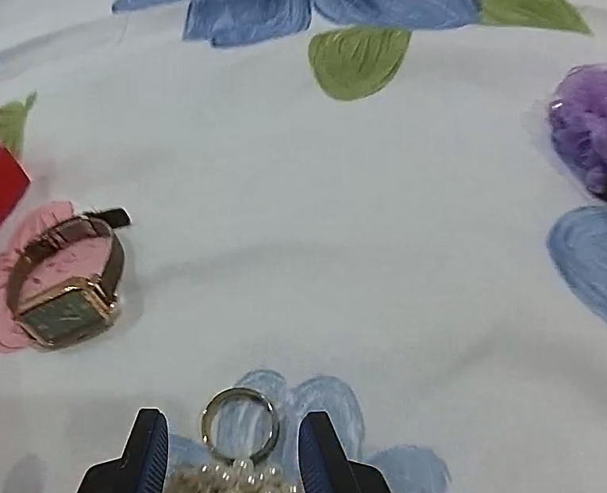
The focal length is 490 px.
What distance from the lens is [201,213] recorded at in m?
0.193

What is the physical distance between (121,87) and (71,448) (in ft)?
0.672

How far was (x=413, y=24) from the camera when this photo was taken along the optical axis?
0.260 metres

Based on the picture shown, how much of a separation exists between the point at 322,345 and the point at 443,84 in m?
0.143

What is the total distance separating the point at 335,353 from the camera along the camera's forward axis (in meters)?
0.148

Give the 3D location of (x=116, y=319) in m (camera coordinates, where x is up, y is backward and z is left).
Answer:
(-0.026, -0.169, 0.069)

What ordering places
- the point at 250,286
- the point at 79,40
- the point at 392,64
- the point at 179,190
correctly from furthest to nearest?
the point at 79,40
the point at 392,64
the point at 179,190
the point at 250,286

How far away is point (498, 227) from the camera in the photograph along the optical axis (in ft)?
0.550

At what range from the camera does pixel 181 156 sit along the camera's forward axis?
8.47 inches

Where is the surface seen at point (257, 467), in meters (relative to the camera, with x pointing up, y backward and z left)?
(-0.062, -0.127, 0.012)

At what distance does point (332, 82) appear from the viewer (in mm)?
226

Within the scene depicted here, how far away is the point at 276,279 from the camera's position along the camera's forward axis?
0.168 m

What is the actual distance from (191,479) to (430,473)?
6.8 centimetres

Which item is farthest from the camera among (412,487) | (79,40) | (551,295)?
(79,40)

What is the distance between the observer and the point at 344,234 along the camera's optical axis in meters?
0.175

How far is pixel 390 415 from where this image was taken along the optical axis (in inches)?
5.24

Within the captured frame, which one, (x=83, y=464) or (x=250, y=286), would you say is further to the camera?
(x=250, y=286)

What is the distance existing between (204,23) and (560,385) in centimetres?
27.8

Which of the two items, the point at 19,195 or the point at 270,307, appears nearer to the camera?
the point at 270,307

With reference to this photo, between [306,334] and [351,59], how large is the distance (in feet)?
0.487

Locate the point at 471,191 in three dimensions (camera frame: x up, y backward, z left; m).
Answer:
(0.022, -0.180, -0.065)

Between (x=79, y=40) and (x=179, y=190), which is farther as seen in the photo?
(x=79, y=40)

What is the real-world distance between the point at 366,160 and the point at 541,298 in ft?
0.289
